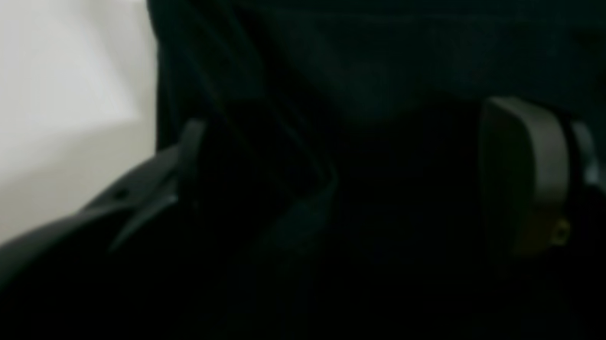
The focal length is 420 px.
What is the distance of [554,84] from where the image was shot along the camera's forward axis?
113 mm

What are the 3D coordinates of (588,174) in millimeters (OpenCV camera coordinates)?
(54, 1, 70)

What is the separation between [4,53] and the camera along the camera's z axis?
0.528ft

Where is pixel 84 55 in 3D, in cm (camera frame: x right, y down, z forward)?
(-7.1, -3.8, 15.2)

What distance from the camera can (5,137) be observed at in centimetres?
16.0

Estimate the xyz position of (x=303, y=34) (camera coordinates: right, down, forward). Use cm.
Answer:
(0.1, -4.0, 12.3)

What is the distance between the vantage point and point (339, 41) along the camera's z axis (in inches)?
4.78

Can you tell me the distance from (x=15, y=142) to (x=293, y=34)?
10.4cm

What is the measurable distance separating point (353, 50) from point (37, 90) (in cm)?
10.9

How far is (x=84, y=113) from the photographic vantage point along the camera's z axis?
15.2 centimetres

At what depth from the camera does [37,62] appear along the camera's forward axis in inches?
6.20

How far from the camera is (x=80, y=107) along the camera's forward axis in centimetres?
15.3

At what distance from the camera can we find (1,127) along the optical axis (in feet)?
0.528

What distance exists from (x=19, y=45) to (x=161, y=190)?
0.112 m

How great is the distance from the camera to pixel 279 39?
124 millimetres
